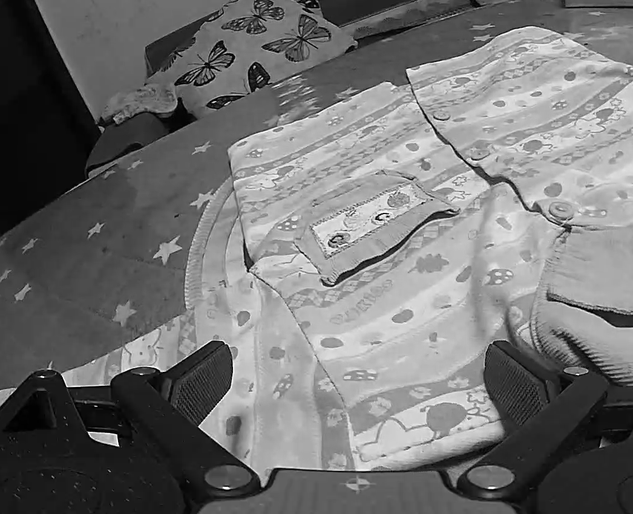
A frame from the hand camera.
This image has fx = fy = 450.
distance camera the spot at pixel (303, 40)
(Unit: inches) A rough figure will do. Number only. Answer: 55
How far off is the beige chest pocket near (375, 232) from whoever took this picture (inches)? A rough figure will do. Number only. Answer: 9
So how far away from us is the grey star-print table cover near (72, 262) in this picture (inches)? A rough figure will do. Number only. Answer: 14
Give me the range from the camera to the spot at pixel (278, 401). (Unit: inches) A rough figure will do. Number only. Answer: 7
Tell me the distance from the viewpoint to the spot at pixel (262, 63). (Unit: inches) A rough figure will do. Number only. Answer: 54
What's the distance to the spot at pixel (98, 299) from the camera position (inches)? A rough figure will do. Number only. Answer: 12
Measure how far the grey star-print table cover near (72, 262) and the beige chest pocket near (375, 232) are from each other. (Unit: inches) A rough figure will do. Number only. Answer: 11
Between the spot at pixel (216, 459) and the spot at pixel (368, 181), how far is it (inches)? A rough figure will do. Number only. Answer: 9
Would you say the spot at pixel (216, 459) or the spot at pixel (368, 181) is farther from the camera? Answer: spot at pixel (368, 181)
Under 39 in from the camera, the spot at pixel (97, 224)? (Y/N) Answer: Y
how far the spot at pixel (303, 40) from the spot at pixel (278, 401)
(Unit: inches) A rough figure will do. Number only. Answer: 57
